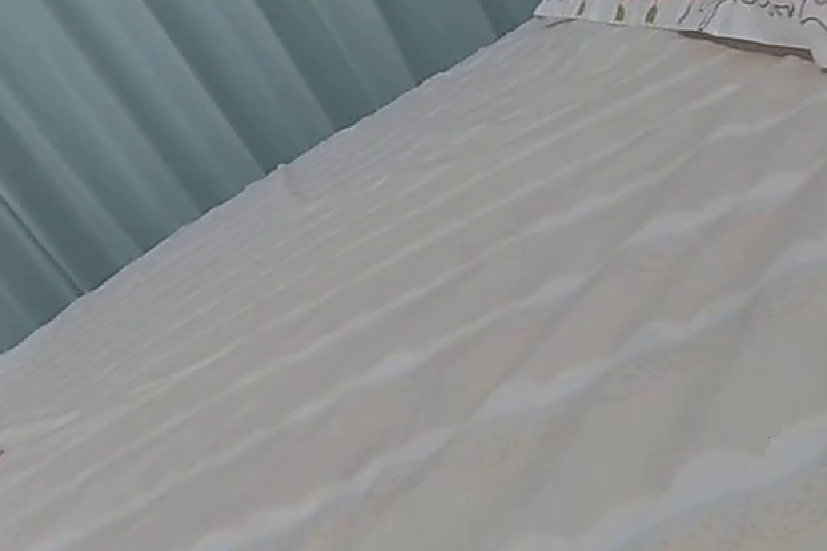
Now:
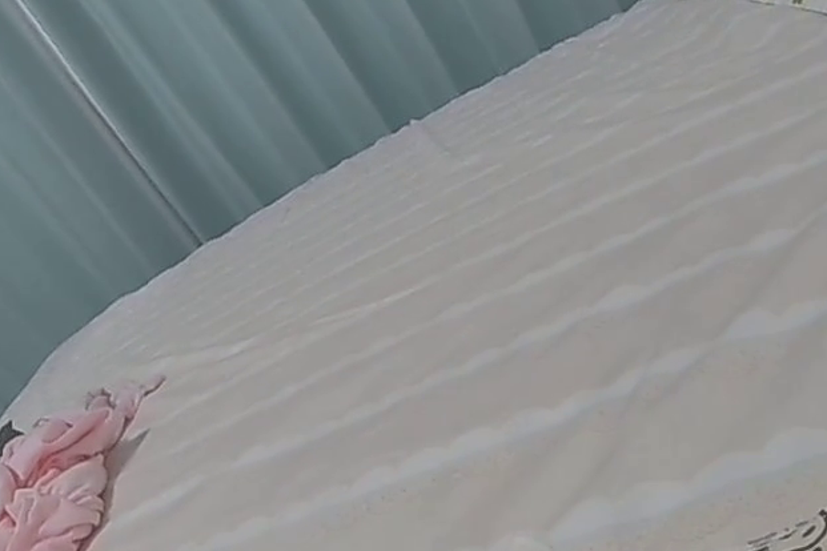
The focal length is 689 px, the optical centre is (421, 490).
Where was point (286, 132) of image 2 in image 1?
[162, 178]
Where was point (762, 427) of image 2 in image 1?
[491, 538]
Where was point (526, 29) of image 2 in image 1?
[403, 64]
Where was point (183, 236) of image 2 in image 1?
[63, 288]
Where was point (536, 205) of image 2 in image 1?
[349, 256]
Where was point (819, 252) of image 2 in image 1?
[607, 300]
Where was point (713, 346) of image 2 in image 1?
[465, 427]
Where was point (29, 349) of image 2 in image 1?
out of view
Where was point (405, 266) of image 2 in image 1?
[220, 328]
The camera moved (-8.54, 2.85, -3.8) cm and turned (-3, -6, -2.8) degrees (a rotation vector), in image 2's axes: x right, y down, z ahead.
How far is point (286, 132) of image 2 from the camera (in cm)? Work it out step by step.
In image 1: (162, 178)
Lens distortion: too large to triangulate
Estimated depth ≈ 147.8 cm
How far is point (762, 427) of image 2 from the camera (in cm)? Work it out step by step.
In image 1: (491, 538)
Lens distortion: too large to triangulate
Estimated depth ≈ 24.1 cm
